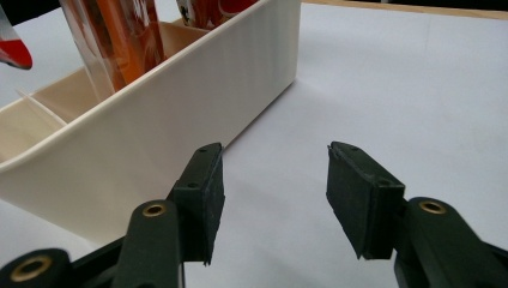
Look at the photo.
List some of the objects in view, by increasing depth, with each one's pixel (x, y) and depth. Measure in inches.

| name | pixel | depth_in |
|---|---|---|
| white plastic organizer bin | [83, 166] | 4.3 |
| clear orange bottle | [118, 42] | 4.5 |

